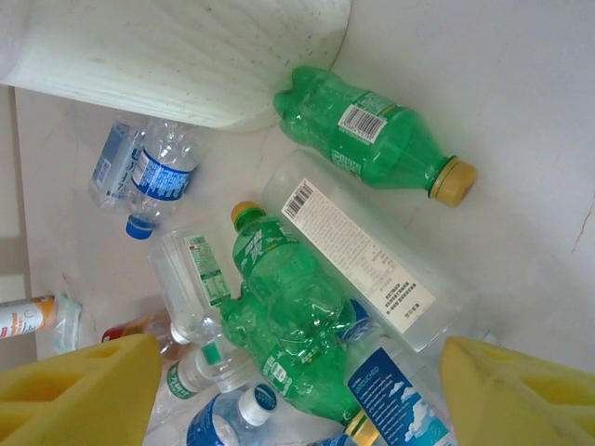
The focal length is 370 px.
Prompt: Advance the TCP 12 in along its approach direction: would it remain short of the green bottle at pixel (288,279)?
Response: No.

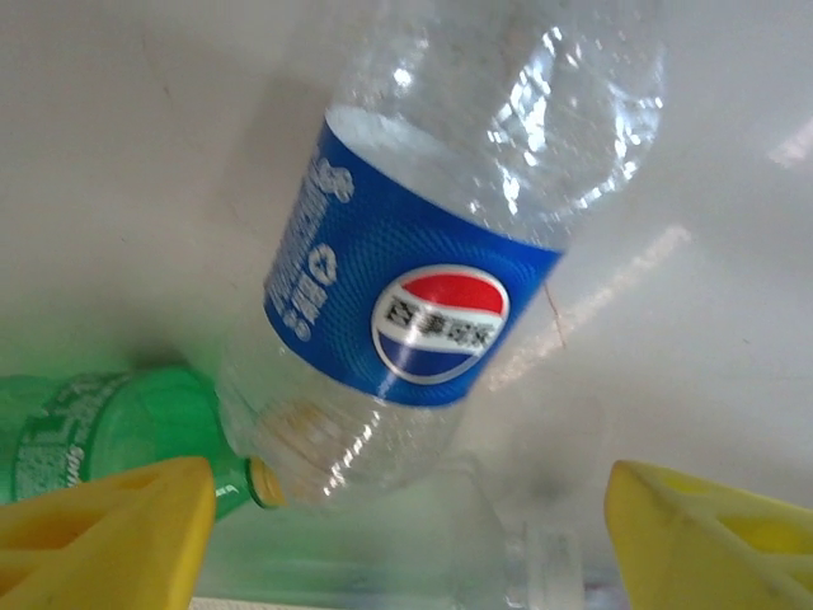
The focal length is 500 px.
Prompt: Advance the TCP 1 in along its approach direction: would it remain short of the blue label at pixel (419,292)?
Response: No.

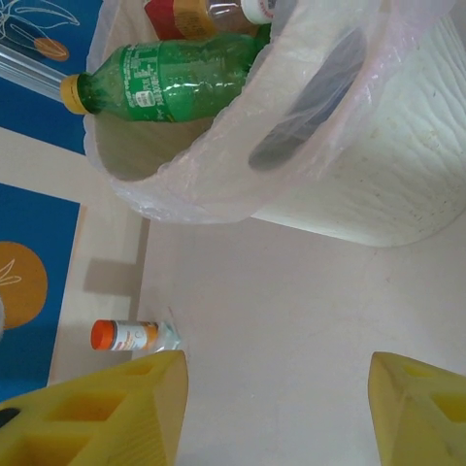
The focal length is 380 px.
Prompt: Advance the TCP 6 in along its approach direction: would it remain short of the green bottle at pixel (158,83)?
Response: Yes.

